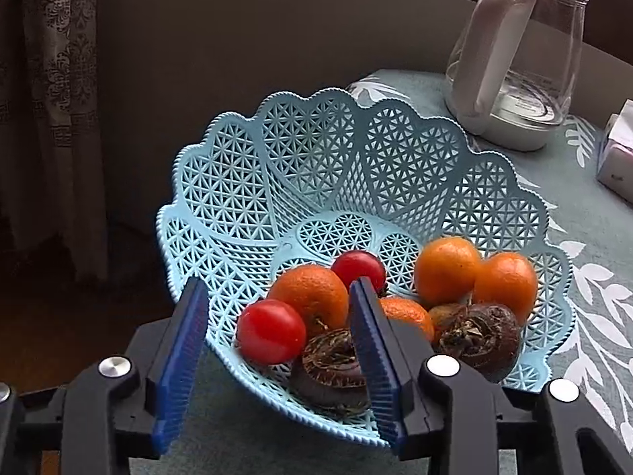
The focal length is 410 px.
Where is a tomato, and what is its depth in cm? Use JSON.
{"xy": [271, 332], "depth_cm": 15.4}
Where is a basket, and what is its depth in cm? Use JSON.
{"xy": [334, 155], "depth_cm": 27.5}
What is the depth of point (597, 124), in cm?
51.2
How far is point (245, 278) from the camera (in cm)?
21.4
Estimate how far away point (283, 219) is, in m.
0.254
